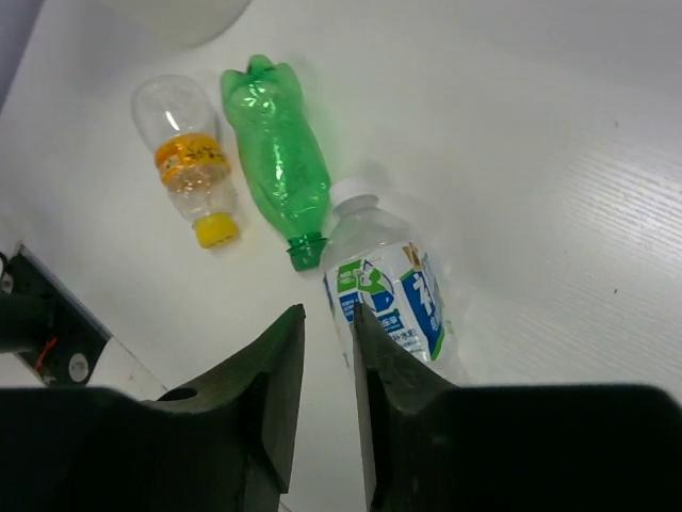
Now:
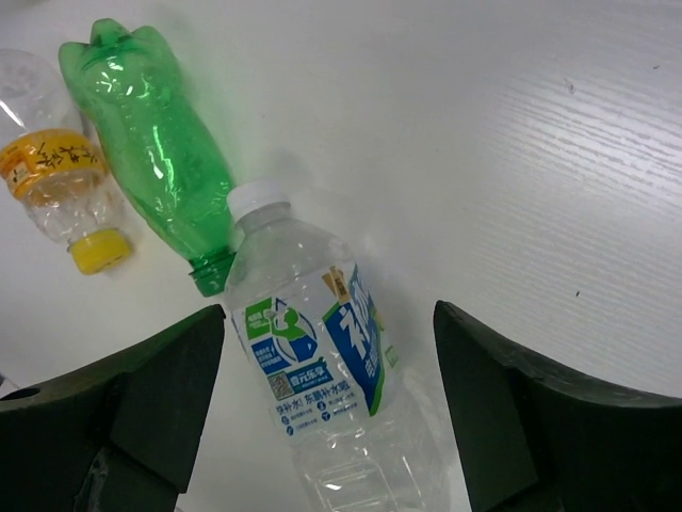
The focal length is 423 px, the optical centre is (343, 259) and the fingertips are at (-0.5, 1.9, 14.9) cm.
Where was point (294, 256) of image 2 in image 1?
[380, 232]
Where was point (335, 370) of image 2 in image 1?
[406, 320]
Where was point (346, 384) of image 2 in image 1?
[414, 332]
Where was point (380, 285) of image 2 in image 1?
[444, 274]
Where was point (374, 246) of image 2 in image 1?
[441, 244]
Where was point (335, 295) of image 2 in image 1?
[411, 263]
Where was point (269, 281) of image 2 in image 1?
[359, 247]
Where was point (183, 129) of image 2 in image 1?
[295, 142]
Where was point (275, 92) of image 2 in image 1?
[373, 117]
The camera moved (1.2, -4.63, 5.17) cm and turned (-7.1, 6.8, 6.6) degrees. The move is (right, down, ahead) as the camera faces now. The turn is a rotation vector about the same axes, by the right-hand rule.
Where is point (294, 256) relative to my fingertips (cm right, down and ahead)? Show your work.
Match in image 1: (380, 232)
Lens distortion: small
Corrected for the turn = (380, 232) rotated by (7.1, -6.8, -6.6) degrees = (323, 178)
Parallax in y = 178 - 256 = -78 px
Pixels from centre = 178 - 259 = -81 px
Depth = (focal length · move down - pixels from centre · move ahead) / parallax = (423 · (-4.63) - (-81) · 5.17) / (-78) = (-1958.49 - (-418.77)) / (-78) = -1539.72 / (-78) = 19.7 cm
Right of the camera = (x - centre x) · depth / focal length = (294 - 343) · 19.7 / 423 = -2.3 cm
Down from the camera = (y - centre y) · depth / focal length = (256 - 259) · 19.7 / 423 = -0.1 cm
Offset = (right, down, depth) - fingertips = (-2.3, -0.1, 19.7) - (-0.5, 1.9, 14.9) = (-1.8, -2.0, 4.8) cm
Between the fingers? no
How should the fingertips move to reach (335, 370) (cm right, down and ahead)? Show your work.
Match in image 1: (406, 320)
Lens distortion: small
Corrected for the turn = (406, 320) rotated by (7.1, -6.8, -6.6) degrees = (358, 262)
Parallax in y = 262 - 370 = -108 px
Pixels from centre = 262 - 259 = 3 px
Depth = (focal length · move down - pixels from centre · move ahead) / parallax = (423 · (-4.63) - 3 · 5.17) / (-108) = (-1958.49 - 15.51) / (-108) = -1974 / (-108) = 18.3 cm
Right of the camera = (x - centre x) · depth / focal length = (335 - 343) · 18.3 / 423 = -0.3 cm
Down from the camera = (y - centre y) · depth / focal length = (370 - 259) · 18.3 / 423 = 4.8 cm
Offset = (right, down, depth) - fingertips = (-0.3, 4.8, 18.3) - (-0.5, 1.9, 14.9) = (0.2, 2.9, 3.4) cm
Between the fingers? no
